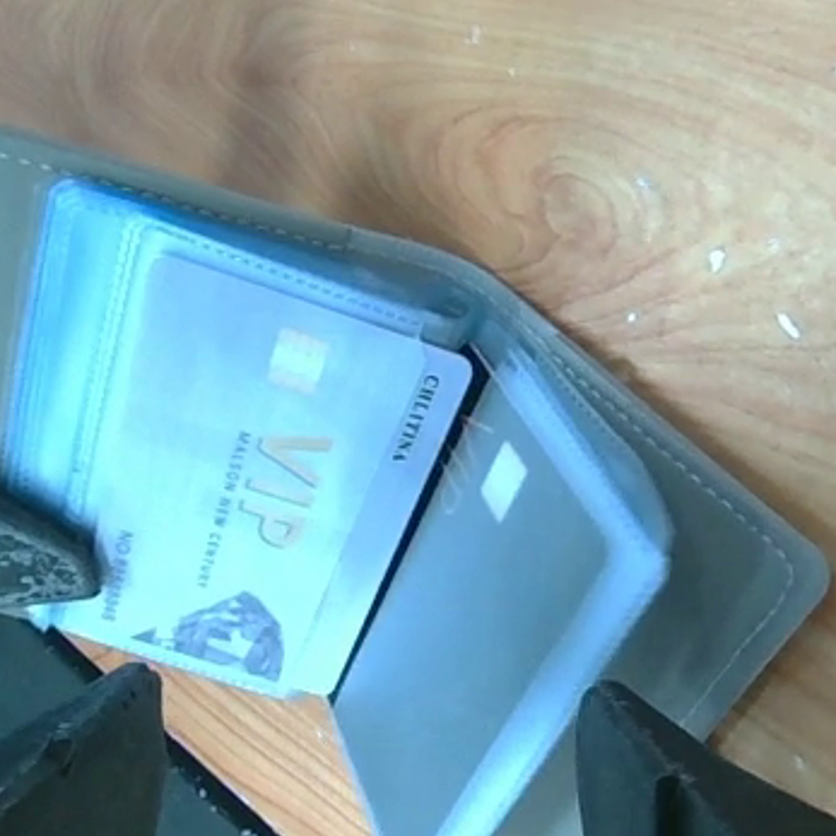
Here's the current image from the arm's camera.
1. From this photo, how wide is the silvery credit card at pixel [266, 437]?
around 5.7 cm
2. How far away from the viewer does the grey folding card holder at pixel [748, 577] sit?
around 15.2 cm
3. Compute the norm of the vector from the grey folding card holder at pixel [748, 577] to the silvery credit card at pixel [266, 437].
around 8.2 cm
